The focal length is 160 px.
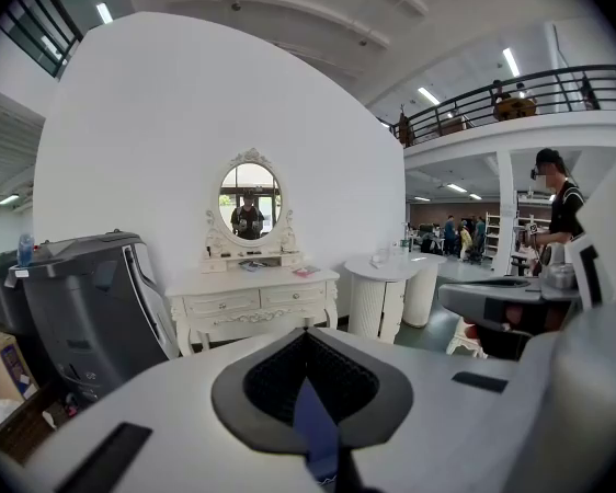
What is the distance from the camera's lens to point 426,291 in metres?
1.47

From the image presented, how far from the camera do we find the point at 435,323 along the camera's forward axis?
59.95 inches

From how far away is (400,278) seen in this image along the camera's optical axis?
38.96 inches

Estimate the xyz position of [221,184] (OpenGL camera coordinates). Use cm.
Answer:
(-60.2, 44.0, -104.5)

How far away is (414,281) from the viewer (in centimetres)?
151.2

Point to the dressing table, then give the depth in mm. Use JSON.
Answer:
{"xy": [253, 295], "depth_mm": 848}

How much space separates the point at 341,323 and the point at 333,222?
1.08 meters

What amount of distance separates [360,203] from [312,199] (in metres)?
0.51

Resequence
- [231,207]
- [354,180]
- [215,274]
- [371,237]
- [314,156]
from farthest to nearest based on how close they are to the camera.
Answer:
[371,237], [354,180], [314,156], [231,207], [215,274]

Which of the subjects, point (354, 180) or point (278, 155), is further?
point (354, 180)

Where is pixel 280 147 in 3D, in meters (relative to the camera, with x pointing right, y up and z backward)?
(-0.212, 0.770, -1.160)

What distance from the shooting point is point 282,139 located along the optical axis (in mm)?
1157

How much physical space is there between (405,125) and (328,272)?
16.783ft

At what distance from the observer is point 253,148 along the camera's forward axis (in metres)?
1.08

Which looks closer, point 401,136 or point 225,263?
point 225,263

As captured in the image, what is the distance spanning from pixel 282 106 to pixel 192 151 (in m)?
0.79

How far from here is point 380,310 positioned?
1074 mm

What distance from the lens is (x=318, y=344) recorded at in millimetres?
88
